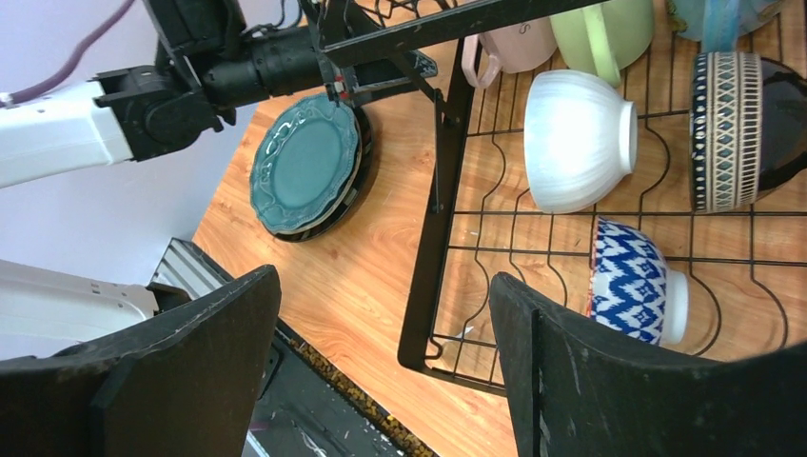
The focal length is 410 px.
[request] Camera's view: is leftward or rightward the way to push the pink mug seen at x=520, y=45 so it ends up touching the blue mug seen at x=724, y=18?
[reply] Rightward.
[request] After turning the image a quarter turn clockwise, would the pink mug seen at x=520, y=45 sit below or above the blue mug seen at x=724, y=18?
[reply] Above.
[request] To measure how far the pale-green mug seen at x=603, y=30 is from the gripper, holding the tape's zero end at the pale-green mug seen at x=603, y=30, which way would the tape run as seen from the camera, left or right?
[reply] Left.
